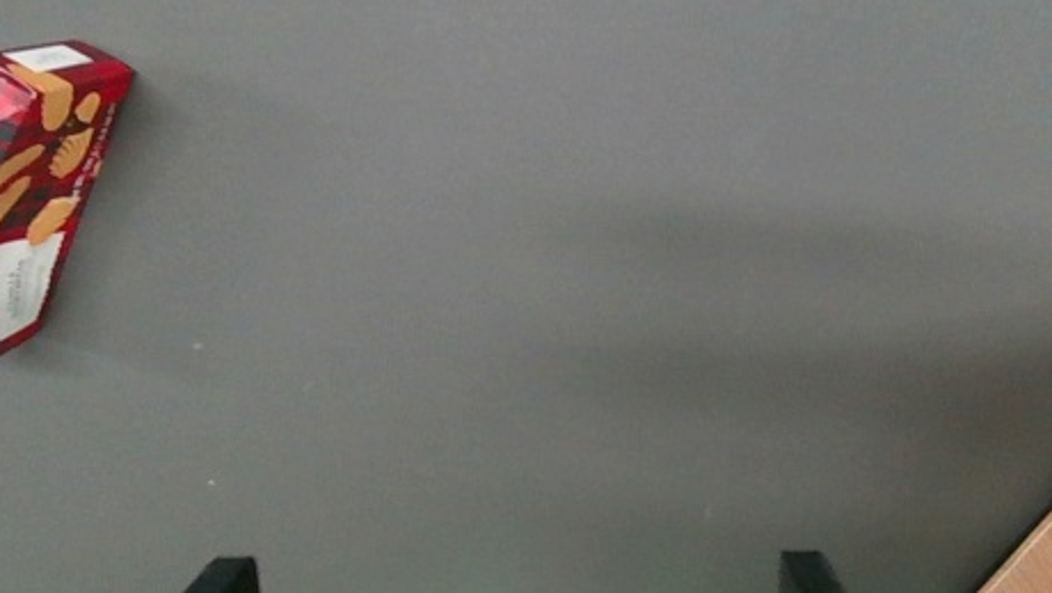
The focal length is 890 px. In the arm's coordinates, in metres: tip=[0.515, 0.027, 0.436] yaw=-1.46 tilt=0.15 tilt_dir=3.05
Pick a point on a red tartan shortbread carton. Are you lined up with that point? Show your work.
Red tartan shortbread carton: at (30, 111)
Going straight down, the gripper lands at: (575, 150)
Error right in the picture: about -0.292 m
Error up in the picture: about 0.043 m
Picture right, in the arm's axes = (cos(yaw), sin(yaw)) = (cos(-1.46), sin(-1.46)) = (0.111, -0.994)
Picture up, in the arm's axes = (-sin(yaw), cos(yaw)) = (0.994, 0.111)
Move = error right * picture right + error up * picture up = -0.292 * (0.111, -0.994) + 0.043 * (0.994, 0.111) = (0.010, 0.295) m
Goal = tip + move = (0.515, 0.027) + (0.010, 0.295) = (0.525, 0.322) m
Length of the move = sqrt(0.010^2 + 0.295^2) = 0.295 m
Lined up (within 0.02 m)? 0.295 >= 0.02, so no
